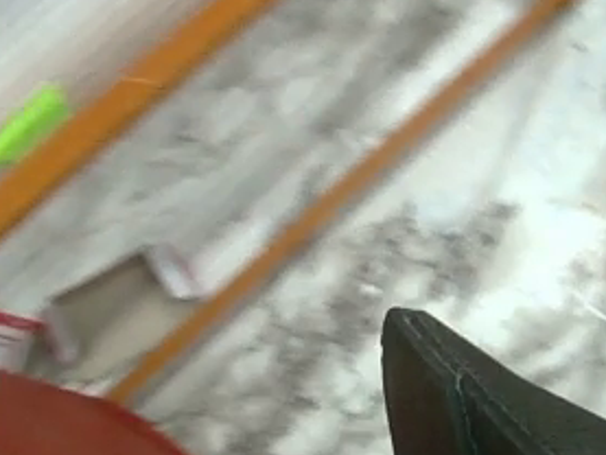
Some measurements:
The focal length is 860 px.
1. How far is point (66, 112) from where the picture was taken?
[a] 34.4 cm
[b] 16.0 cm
[a]
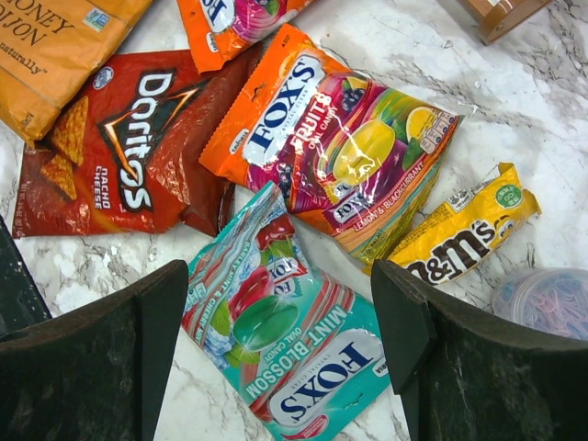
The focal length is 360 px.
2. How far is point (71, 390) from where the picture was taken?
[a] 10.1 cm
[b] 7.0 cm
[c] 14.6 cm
[b]
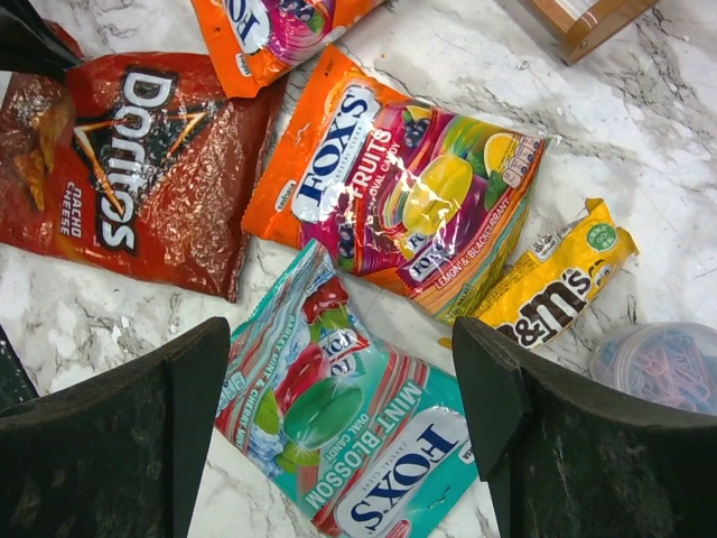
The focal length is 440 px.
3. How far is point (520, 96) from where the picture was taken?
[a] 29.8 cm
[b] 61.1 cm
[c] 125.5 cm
[a]
